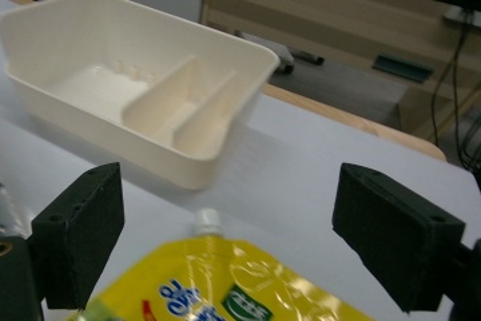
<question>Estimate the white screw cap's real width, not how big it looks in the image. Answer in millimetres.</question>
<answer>17 mm</answer>
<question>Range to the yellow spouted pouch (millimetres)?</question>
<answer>194 mm</answer>
